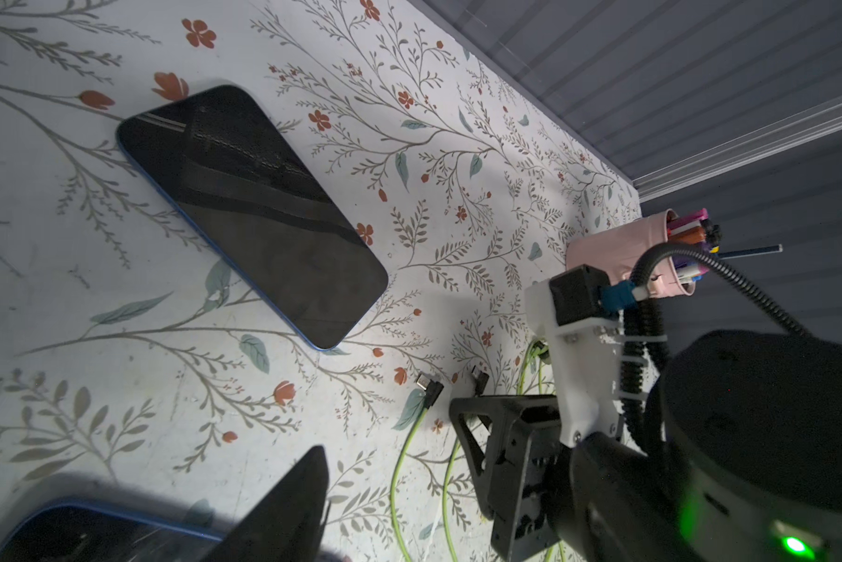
the phone at pixel (206, 145) camera range - 171 millimetres
lateral move to align with the phone at pixel (206, 145) - 131 millimetres left
Image up/down needed from the gripper axis for the phone at pixel (206, 145) - Up
